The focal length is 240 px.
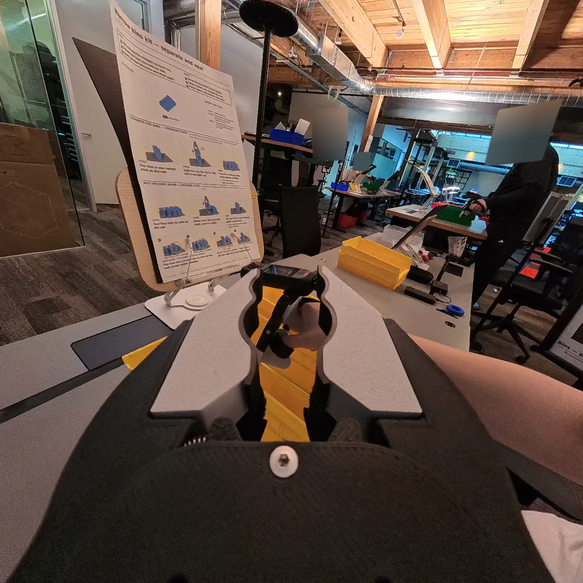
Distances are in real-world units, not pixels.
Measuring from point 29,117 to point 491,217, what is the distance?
4738mm

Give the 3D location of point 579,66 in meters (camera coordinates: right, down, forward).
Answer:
(4.693, -3.655, 3.982)

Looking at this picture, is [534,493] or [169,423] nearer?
[169,423]

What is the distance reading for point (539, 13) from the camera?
287.3 centimetres

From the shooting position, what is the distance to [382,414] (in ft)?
0.205

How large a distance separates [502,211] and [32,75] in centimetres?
463.8

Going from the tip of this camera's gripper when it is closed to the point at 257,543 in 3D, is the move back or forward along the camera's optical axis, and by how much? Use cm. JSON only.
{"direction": "back", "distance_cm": 11.2}

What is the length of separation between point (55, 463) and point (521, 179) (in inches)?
99.47

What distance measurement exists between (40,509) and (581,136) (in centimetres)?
761.8

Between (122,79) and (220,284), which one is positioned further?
(220,284)

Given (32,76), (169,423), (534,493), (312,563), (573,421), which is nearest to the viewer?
(312,563)

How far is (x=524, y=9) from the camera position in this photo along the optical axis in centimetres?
341.8

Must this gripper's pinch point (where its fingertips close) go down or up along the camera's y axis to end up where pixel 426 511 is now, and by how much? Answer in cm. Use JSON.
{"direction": "down", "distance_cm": 5.3}

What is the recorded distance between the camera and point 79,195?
3.417 metres

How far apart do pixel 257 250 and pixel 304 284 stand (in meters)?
0.388

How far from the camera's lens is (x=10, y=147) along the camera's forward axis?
1.765 metres

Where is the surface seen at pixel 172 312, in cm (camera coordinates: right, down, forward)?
(-30.6, 5.4, 63.0)

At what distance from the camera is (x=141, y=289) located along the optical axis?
1.939 m

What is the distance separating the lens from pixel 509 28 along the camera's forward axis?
3.851m

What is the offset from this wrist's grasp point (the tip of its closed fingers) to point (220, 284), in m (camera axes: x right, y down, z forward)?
(-0.232, -0.007, 0.654)

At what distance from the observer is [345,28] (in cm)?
395.6

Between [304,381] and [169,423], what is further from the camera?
[304,381]

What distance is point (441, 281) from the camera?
135.3 cm

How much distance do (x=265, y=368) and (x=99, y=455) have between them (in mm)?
350

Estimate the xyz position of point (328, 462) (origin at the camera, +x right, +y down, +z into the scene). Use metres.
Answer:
(0.008, 0.035, 0.050)

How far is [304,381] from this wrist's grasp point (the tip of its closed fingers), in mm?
395

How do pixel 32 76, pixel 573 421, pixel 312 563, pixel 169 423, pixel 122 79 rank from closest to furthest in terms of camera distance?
1. pixel 312 563
2. pixel 169 423
3. pixel 573 421
4. pixel 122 79
5. pixel 32 76
